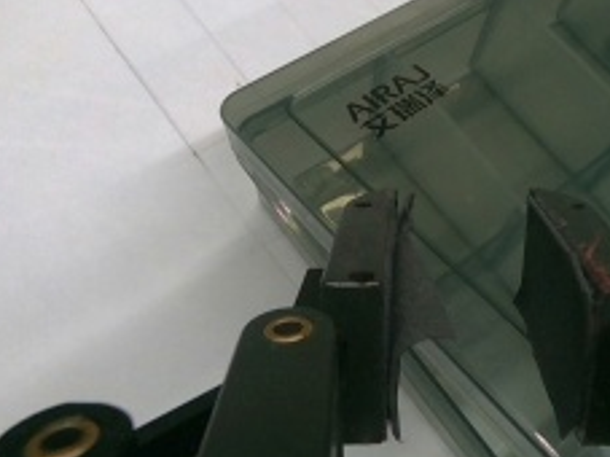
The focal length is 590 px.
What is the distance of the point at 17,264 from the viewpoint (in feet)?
0.62

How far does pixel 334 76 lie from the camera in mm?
161

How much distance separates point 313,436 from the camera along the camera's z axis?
56mm

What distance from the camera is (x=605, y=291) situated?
2.72 inches

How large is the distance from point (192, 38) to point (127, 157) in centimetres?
5.3

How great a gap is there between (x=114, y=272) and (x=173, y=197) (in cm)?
2.9

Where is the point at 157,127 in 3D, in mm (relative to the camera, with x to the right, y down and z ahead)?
(-49, -34, 208)

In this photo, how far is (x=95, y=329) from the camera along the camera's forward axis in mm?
181

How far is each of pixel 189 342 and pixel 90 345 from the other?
0.03m

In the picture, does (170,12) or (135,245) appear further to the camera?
(170,12)

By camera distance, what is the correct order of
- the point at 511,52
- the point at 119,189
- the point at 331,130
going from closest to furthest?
the point at 331,130
the point at 511,52
the point at 119,189

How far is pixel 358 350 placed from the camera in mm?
77

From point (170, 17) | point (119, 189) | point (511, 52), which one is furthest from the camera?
point (170, 17)

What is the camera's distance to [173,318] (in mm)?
182

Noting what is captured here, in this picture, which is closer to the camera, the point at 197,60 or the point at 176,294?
the point at 176,294

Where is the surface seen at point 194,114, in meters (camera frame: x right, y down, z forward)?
(-0.037, -0.040, 0.210)

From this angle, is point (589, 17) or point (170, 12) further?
point (170, 12)

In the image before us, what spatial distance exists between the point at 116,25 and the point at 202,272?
0.10m

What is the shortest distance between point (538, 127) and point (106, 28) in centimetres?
15.9

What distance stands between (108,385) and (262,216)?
6.5 cm

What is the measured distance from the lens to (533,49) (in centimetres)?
17.5

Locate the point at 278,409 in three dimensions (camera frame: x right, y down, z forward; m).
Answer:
(-0.002, 0.018, 0.060)

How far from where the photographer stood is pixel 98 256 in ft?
0.62
